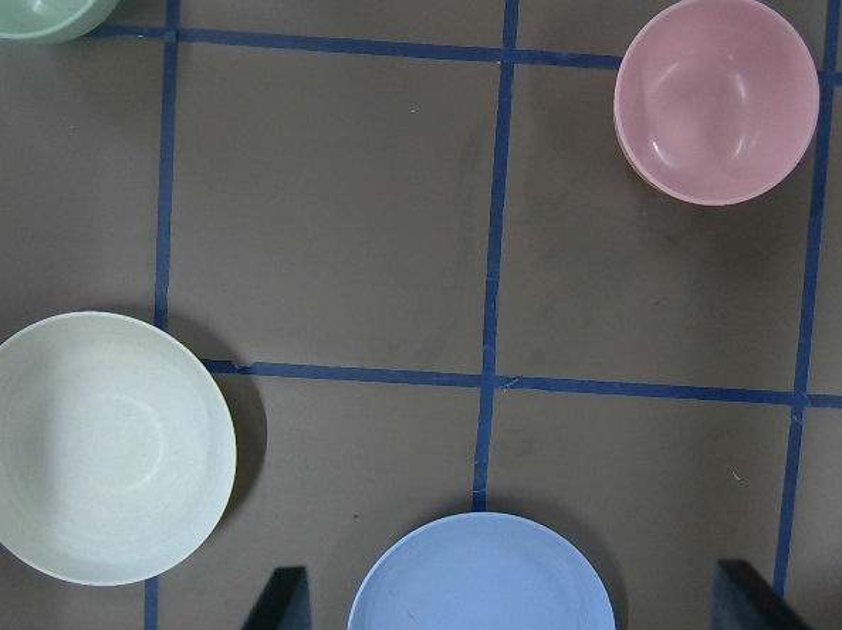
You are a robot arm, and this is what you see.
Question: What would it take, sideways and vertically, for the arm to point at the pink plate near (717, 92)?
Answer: Move 0.176m right and 0.201m up.

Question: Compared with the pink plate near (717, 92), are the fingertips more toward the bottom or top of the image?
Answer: The fingertips are nearer the bottom of the image than the pink plate near (717, 92).

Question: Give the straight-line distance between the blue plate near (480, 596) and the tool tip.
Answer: That's about 0.375m.

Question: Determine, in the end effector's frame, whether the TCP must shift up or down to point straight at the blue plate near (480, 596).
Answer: Shift down.

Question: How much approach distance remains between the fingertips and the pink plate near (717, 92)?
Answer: Approx. 0.344m.

